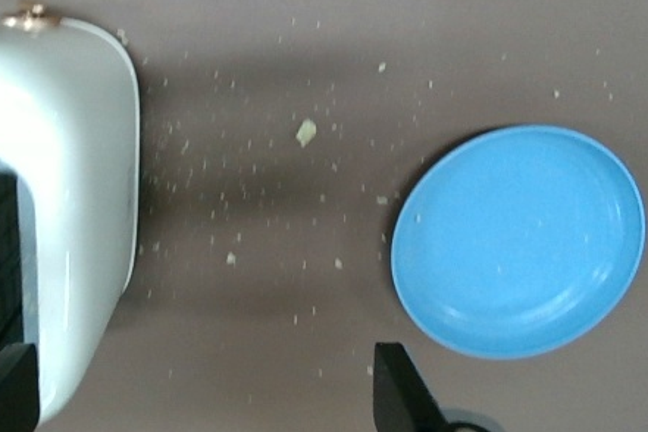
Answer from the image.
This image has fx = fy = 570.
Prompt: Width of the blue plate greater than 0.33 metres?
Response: No.

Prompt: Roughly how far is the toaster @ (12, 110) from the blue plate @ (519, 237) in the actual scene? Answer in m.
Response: 0.395 metres.

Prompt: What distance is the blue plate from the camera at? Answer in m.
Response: 0.461 metres.

